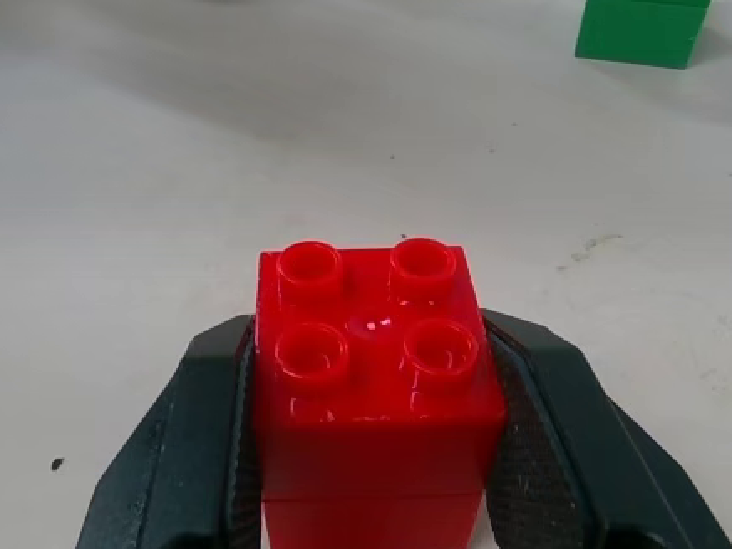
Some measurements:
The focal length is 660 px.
the point at (220, 422) distance to camera: 6.8cm.
camera-to-point at (525, 342) distance: 8.1cm.
closer: the point at (458, 364) or the point at (327, 191): The point at (458, 364).
true distance the point at (590, 332) to the point at (525, 342): 5.5cm.
the point at (513, 377)/the point at (590, 332) closer to camera: The point at (513, 377).
the point at (332, 357) camera depth: 8.0cm.
the point at (220, 422) ↔ the point at (327, 191) distance: 9.6cm.
